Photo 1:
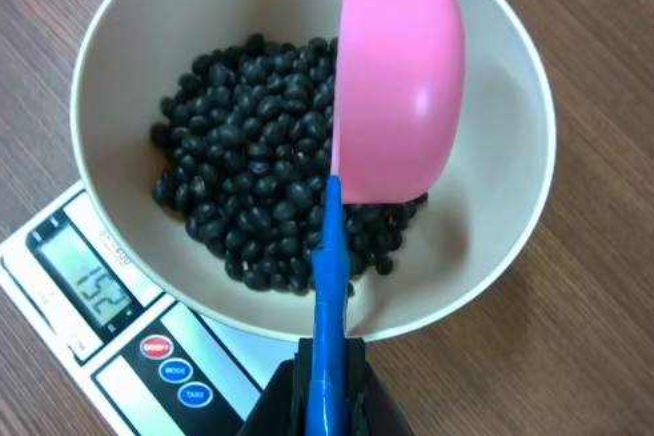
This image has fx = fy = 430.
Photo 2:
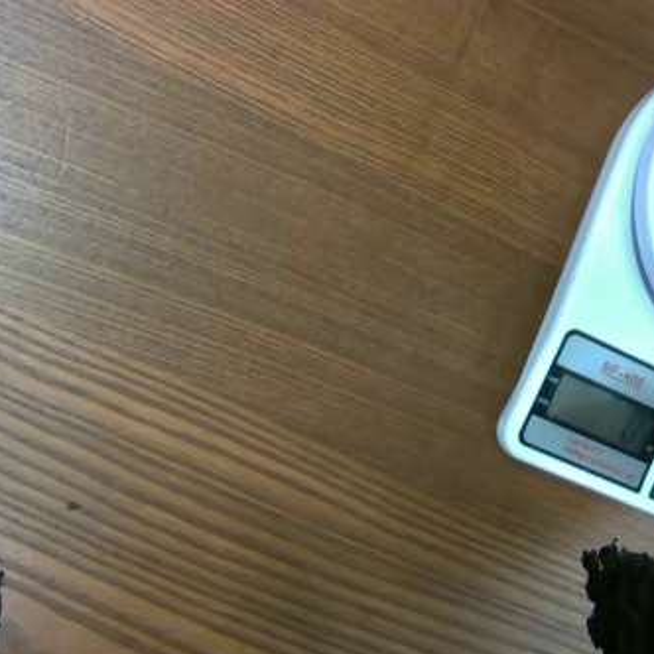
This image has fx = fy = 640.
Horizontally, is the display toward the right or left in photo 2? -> right
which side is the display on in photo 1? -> left
